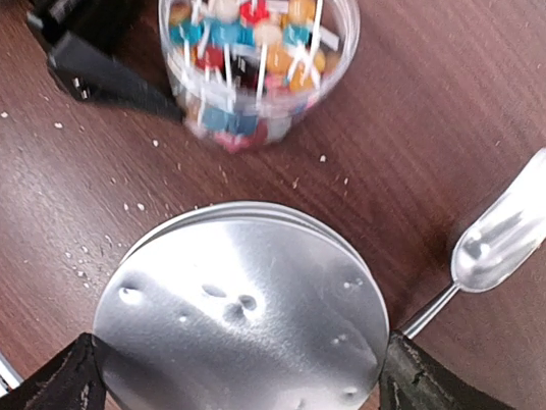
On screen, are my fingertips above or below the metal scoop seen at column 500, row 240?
In the photo, the fingertips are below the metal scoop seen at column 500, row 240.
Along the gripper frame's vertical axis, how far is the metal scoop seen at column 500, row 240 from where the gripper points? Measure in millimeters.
You'd move 35 mm down.
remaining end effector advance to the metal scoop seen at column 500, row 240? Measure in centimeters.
Approximately 9.5 cm.
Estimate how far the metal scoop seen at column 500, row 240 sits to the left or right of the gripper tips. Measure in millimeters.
Maybe 187 mm right.
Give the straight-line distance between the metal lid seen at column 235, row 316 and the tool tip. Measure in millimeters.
Distance is 21 mm.
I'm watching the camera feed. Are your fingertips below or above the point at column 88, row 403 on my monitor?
In the frame, the fingertips are above the point at column 88, row 403.
